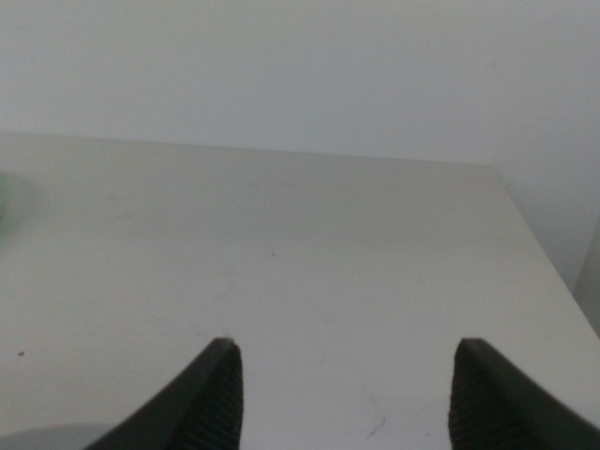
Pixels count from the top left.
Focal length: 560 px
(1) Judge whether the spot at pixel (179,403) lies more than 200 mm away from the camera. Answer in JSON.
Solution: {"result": false}
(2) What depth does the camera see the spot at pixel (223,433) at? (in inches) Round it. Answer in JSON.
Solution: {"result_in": 4}
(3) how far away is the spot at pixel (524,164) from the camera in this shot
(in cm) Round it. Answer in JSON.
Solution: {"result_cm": 63}
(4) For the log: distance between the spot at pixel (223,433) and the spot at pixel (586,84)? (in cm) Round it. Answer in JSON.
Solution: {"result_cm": 61}
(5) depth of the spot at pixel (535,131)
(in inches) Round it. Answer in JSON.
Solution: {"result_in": 24}
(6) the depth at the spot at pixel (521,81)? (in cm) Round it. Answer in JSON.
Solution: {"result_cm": 59}
